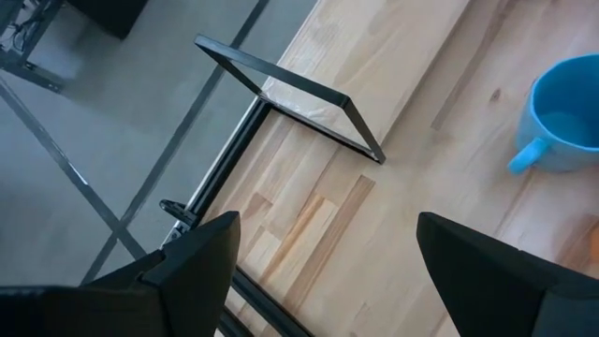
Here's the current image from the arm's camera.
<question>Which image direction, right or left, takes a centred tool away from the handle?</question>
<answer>left</answer>
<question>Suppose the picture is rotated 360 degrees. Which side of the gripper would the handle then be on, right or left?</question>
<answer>right</answer>
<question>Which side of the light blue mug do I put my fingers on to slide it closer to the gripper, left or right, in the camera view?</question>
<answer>right</answer>
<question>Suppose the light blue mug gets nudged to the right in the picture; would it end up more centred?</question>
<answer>no</answer>
